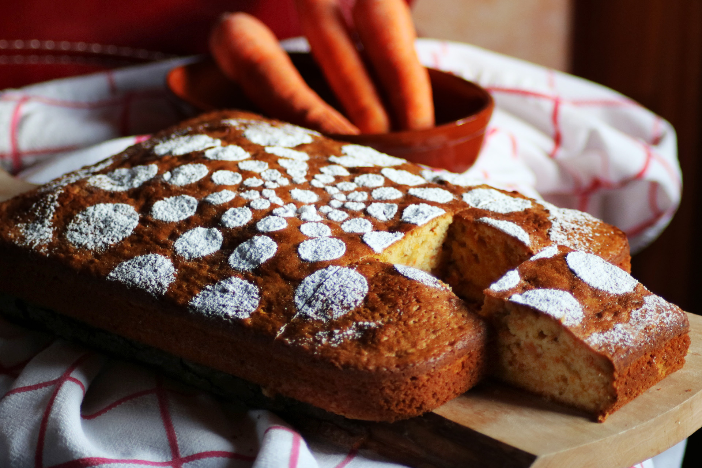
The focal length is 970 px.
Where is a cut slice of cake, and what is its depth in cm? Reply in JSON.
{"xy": [581, 330], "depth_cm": 35.8}
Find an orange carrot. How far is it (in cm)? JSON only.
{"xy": [270, 74], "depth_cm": 57.8}
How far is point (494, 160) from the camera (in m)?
0.63
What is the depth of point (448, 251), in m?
0.44
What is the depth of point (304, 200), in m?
0.43
